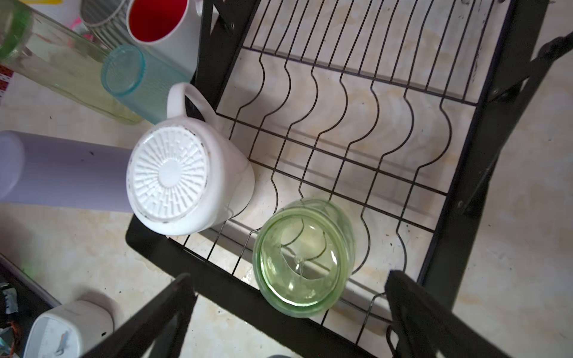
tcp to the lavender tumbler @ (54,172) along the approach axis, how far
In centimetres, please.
Roughly 11.2 centimetres ahead of the tips.

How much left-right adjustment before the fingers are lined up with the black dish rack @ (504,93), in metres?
Looks like 0.174 metres to the right.

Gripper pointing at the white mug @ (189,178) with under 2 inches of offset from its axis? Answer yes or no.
No

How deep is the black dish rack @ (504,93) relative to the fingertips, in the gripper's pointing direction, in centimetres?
11.2 centimetres.

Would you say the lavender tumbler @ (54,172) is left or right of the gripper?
That's left.

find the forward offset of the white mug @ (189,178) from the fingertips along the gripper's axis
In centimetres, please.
About 7.7 centimetres, forward only.

